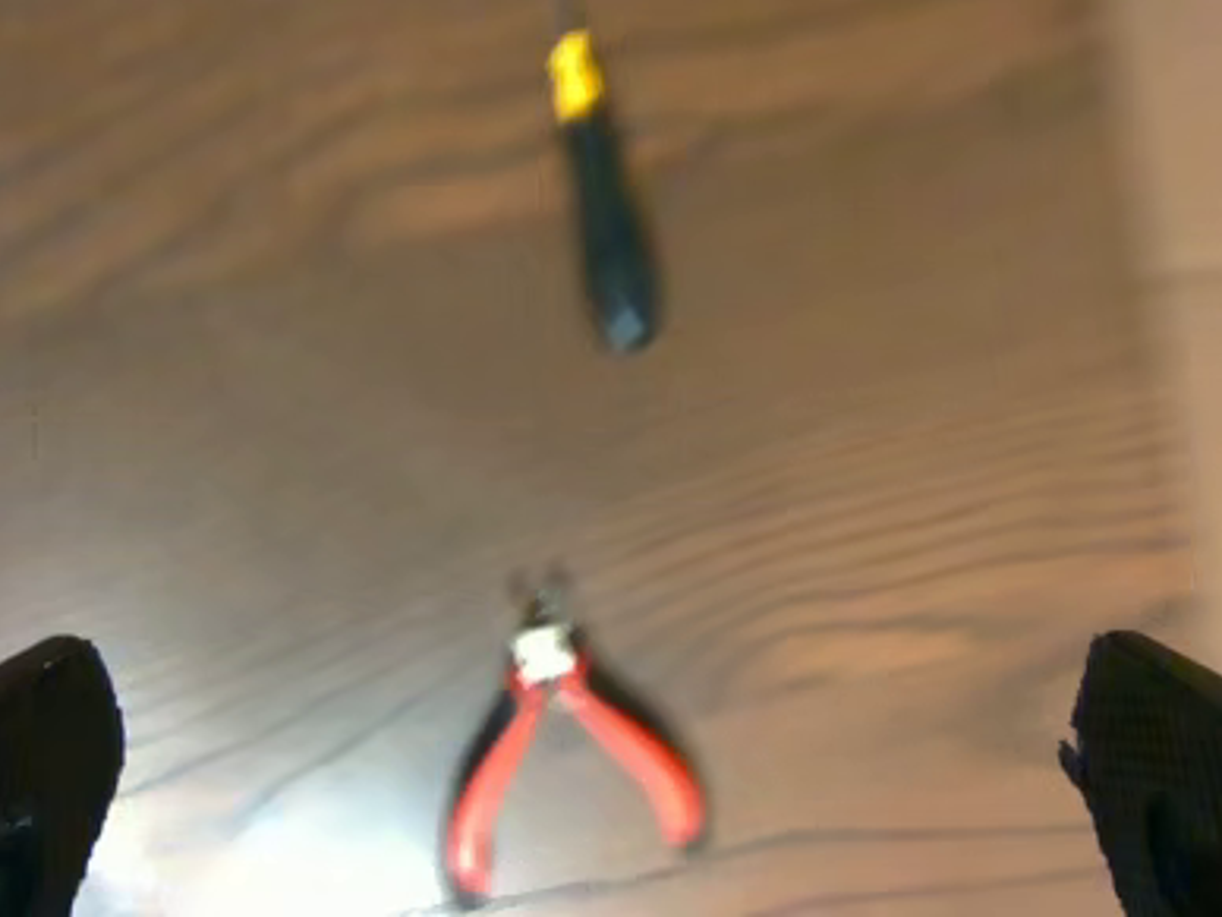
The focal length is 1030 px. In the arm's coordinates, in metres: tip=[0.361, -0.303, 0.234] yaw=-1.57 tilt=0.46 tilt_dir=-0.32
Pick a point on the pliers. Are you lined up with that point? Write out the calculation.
Pliers: at (555, 675)
Spot straight below the gripper: (465, 454)
Error right in the picture ≈ 0.030 m
Error up in the picture ≈ -0.073 m
Picture right, in the arm's axes = (cos(yaw), sin(yaw)) = (cos(-1.57), sin(-1.57)) = (0.001, -1.000)
Picture up, in the arm's axes = (-sin(yaw), cos(yaw)) = (1.000, 0.001)
Move = error right × picture right + error up × picture up = 0.030 × (0.001, -1.000) + (-0.073) × (1.000, 0.001) = (-0.073, -0.030) m
Target = tip + move = (0.361, -0.303) + (-0.073, -0.030) = (0.288, -0.333) m
Length of the move = √((-0.073)² + (-0.030)²) = 0.079 m
Lined up (within 0.02 m)? 0.079 ≥ 0.02, so no
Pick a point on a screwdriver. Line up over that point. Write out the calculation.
Screwdriver: at (618, 259)
Spot straight below the gripper: (465, 454)
Error right in the picture ≈ 0.046 m
Error up in the picture ≈ 0.063 m
Picture right, in the arm's axes = (cos(yaw), sin(yaw)) = (cos(-1.57), sin(-1.57)) = (0.001, -1.000)
Picture up, in the arm's axes = (-sin(yaw), cos(yaw)) = (1.000, 0.001)
Move = error right × picture right + error up × picture up = 0.046 × (0.001, -1.000) + 0.063 × (1.000, 0.001) = (0.063, -0.046) m
Target = tip + move = (0.361, -0.303) + (0.063, -0.046) = (0.424, -0.349) m
Length of the move = √(0.063² + (-0.046)²) = 0.078 m
Lined up to begin with (within 0.02 m)? 0.078 ≥ 0.02, so no
